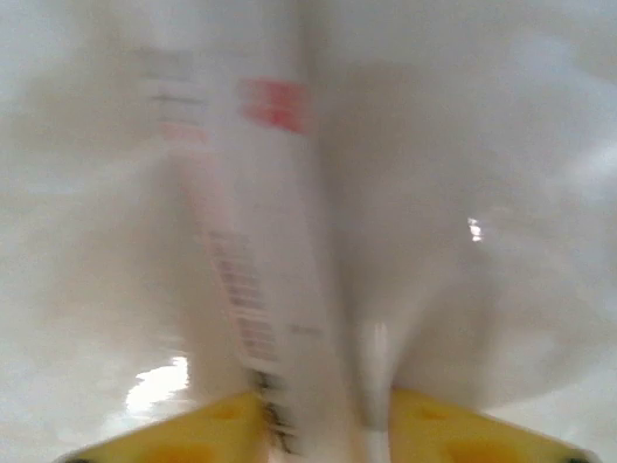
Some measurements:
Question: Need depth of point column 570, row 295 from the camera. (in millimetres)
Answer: Estimated at 80 millimetres.

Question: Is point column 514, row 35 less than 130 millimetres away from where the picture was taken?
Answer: Yep

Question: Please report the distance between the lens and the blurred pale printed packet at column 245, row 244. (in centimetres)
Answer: 7 centimetres.

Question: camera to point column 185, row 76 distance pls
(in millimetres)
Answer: Maybe 63 millimetres.

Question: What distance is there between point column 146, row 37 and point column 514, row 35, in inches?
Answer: Around 2 inches, point to point.

